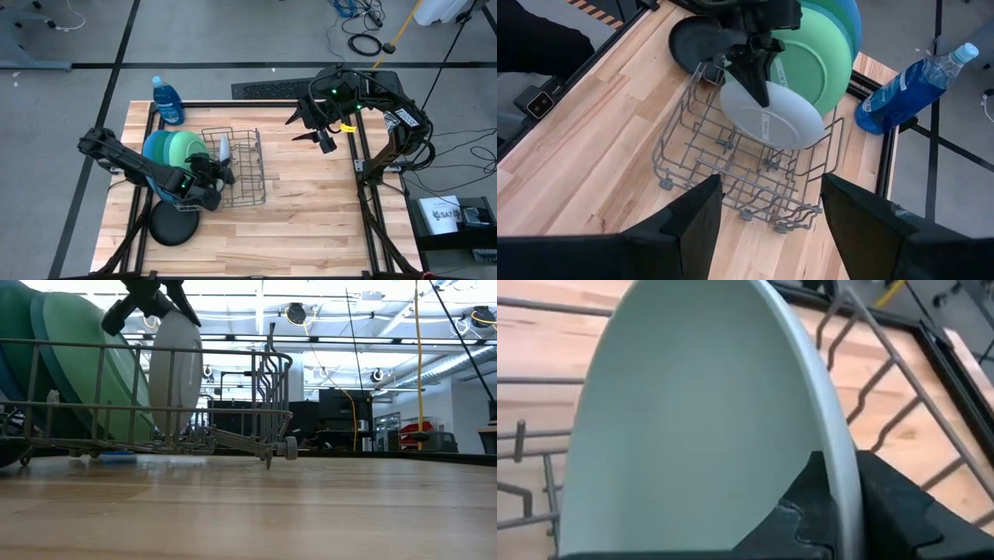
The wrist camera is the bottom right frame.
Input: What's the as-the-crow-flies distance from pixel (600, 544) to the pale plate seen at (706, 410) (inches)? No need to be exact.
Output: 3 in
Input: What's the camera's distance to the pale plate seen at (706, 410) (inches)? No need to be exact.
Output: 6 in
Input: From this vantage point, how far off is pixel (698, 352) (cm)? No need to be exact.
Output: 16 cm
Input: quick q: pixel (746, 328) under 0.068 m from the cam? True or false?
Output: false
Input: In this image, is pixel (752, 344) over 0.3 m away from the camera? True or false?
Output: false
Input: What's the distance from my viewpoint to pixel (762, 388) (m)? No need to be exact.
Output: 0.14 m
